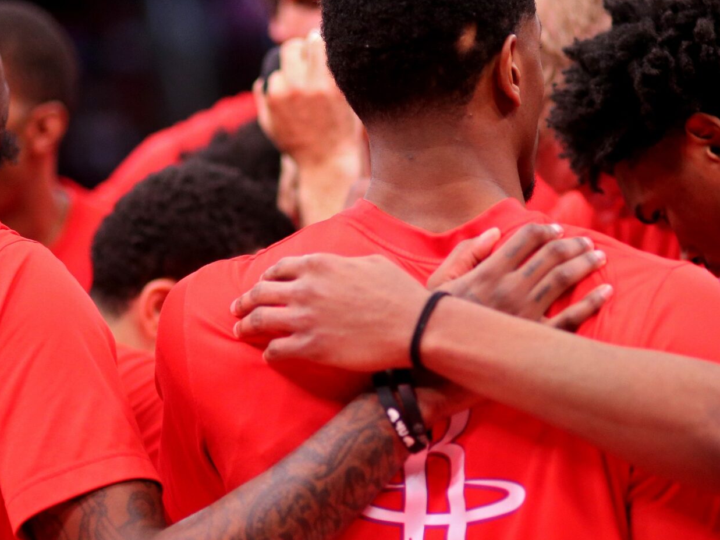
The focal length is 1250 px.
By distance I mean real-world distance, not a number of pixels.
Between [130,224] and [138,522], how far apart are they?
1263 millimetres

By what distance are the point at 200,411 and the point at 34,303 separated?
289 millimetres

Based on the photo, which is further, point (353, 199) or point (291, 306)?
point (353, 199)

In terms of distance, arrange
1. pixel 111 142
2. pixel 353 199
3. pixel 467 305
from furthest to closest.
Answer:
1. pixel 111 142
2. pixel 353 199
3. pixel 467 305

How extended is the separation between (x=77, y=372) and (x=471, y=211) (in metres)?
0.61

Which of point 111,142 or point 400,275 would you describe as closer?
point 400,275

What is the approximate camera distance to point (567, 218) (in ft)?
10.0

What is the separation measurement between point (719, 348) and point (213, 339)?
711mm

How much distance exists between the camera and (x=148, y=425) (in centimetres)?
232

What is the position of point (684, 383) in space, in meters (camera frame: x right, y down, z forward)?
(0.41, 0.14, 1.58)

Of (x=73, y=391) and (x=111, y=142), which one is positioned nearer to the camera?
(x=73, y=391)

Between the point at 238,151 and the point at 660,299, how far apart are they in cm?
258

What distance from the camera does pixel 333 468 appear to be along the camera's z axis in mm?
1652

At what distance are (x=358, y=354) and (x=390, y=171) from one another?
0.32 metres

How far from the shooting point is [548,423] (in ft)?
5.54

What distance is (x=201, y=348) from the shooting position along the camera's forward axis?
1.82 m

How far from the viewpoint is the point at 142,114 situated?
1358 centimetres

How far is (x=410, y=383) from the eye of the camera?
1687 millimetres

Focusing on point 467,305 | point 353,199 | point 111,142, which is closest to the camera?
point 467,305

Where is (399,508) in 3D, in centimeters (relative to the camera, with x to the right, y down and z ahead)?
(5, 33, 170)

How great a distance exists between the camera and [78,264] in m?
3.91

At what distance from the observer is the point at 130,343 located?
2884mm

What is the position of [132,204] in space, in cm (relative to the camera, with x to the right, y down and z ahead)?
(-53, -15, 292)
